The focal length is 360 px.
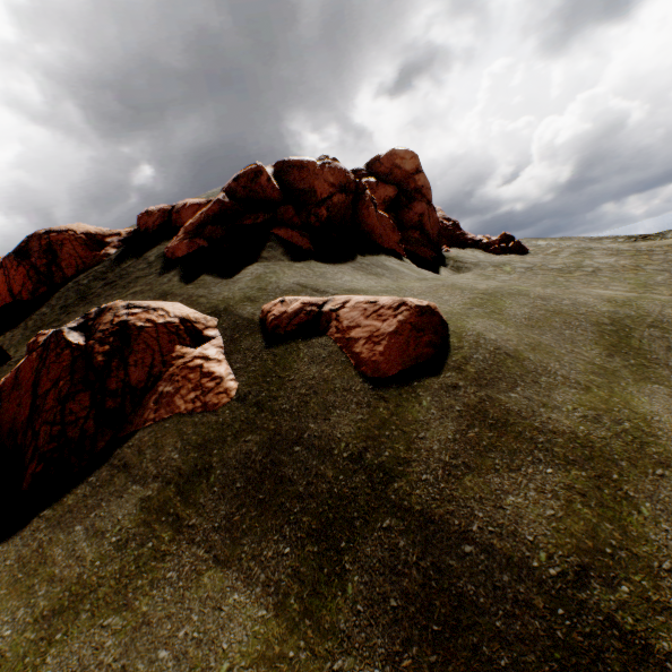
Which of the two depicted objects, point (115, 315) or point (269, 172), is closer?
point (115, 315)

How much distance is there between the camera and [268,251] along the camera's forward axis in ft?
47.6

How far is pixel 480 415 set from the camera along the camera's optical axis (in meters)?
6.58

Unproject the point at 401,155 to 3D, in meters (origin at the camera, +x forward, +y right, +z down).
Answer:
(25.82, 4.70, -13.10)

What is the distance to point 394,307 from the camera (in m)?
8.65

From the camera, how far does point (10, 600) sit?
19.5ft

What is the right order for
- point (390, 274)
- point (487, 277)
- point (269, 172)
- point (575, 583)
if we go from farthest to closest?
point (487, 277) → point (269, 172) → point (390, 274) → point (575, 583)

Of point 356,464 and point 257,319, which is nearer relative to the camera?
point 356,464

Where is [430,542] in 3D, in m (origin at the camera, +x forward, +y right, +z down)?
(5.13, 1.32, 2.87)

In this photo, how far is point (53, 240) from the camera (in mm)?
18778

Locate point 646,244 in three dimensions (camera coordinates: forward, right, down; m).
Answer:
(40.50, 35.16, -10.36)

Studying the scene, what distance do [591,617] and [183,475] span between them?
6.55 metres

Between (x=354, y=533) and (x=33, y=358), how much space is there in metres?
10.1

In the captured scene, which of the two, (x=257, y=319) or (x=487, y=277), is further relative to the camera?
(x=487, y=277)

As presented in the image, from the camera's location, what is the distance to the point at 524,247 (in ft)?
85.9

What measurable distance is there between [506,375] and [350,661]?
5443 millimetres

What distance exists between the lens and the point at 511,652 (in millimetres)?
4177

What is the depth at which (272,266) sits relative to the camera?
1356 centimetres

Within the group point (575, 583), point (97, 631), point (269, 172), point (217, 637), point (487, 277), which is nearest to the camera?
point (575, 583)

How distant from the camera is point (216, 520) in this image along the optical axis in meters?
6.29

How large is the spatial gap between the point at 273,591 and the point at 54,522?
4.81 m

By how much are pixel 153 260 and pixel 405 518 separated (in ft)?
50.7

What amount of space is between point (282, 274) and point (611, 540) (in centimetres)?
1085
